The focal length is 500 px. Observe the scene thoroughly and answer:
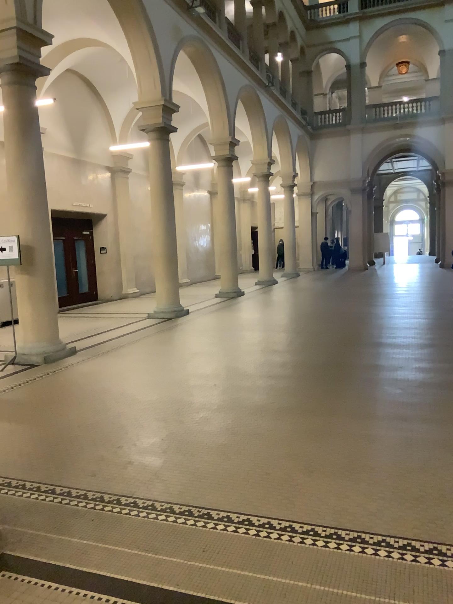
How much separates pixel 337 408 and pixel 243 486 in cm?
164

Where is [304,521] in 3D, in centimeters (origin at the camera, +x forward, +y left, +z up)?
(279, -44, -126)

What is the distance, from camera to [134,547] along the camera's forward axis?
103 inches

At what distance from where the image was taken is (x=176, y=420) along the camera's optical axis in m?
4.47

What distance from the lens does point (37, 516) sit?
297cm

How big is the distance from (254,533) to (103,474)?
127 cm

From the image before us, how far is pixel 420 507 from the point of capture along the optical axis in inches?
114

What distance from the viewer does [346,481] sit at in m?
3.24

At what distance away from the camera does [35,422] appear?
453 cm

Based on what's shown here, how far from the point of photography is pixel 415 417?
4.22 m

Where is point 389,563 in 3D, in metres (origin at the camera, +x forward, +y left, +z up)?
(2.41, -0.79, -1.29)

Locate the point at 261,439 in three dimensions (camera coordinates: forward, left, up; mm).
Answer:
(3990, -290, -1143)

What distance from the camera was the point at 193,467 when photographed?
11.6ft

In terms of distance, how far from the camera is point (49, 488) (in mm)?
3307
